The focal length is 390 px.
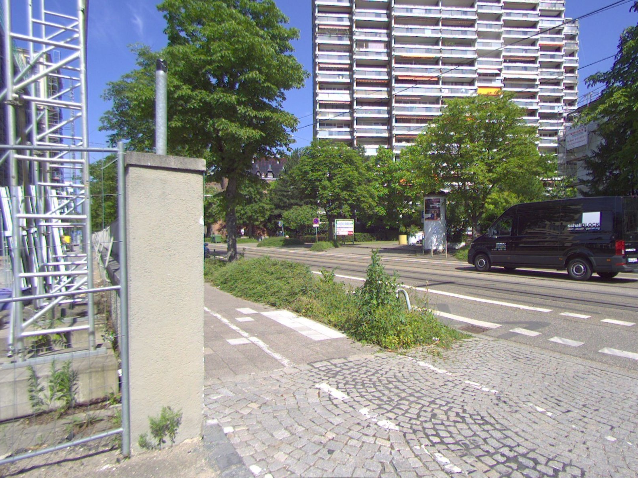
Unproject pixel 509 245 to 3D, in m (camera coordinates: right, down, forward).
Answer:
(6.94, 0.25, 13.99)

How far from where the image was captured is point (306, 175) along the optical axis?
1528 inches

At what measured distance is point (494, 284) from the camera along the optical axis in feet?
35.5

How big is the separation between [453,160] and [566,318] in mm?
18469

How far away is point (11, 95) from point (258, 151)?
35.8 ft

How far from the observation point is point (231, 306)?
8146 mm

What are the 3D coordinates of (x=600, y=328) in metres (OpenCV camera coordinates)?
(4.67, 1.43, 6.27)

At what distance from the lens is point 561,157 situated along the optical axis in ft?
115

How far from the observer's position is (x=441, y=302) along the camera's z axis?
29.3 feet

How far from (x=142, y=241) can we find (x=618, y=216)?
510 inches

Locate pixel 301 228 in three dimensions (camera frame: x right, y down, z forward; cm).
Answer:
(-261, -152, 5881)

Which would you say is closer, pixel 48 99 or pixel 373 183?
pixel 48 99

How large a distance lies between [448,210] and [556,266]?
18.7 m

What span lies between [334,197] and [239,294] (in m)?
32.4

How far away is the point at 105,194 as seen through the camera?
264 centimetres

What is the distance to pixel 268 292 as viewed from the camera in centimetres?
903

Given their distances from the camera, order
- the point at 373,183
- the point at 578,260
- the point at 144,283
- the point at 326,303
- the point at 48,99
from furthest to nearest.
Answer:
the point at 373,183 > the point at 578,260 > the point at 326,303 > the point at 48,99 > the point at 144,283

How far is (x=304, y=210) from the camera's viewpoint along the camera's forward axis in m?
55.8

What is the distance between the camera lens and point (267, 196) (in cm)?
6528

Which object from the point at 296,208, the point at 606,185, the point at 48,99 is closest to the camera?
the point at 48,99

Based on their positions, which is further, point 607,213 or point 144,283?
point 607,213

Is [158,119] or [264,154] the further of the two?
[264,154]

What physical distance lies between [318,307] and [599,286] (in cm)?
786
